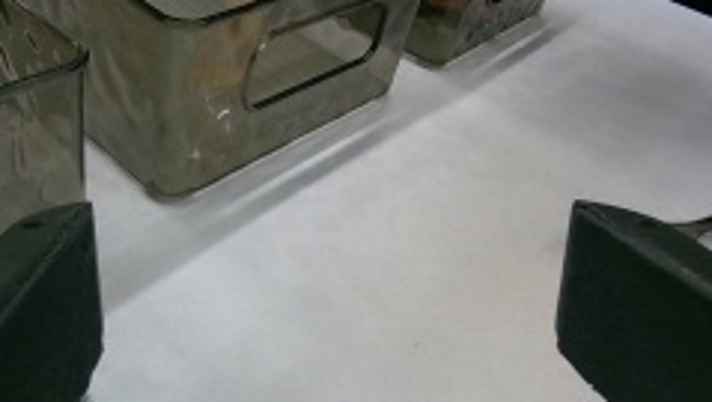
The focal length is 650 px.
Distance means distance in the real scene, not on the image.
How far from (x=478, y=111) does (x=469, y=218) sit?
0.088 meters

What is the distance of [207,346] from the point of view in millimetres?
197

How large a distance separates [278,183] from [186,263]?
0.193ft

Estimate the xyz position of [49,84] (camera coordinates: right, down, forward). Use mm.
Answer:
(-78, -30, 156)

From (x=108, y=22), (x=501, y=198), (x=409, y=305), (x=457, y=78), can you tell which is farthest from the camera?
(x=457, y=78)

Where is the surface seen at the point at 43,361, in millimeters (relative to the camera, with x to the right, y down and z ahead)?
(-38, 20, 75)

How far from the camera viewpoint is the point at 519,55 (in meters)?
0.410

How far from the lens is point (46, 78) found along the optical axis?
0.506 ft

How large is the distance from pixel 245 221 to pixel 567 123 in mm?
199

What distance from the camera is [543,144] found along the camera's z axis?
1.109 ft

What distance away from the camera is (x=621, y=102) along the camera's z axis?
15.47 inches

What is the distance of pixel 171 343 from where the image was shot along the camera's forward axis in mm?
195

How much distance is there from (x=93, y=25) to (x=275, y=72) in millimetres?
120

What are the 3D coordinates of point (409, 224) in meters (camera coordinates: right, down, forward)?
(0.021, 0.010, 0.265)

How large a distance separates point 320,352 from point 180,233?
67 millimetres

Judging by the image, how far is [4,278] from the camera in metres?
0.071

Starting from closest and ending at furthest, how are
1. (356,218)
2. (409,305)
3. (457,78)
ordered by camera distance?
(409,305)
(356,218)
(457,78)

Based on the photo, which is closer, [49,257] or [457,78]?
[49,257]

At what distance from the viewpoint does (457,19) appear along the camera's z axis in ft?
1.153

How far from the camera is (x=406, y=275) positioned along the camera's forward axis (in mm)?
244

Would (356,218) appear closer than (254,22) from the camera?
No

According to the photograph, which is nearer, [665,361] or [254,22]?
[665,361]

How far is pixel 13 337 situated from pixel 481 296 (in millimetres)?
197
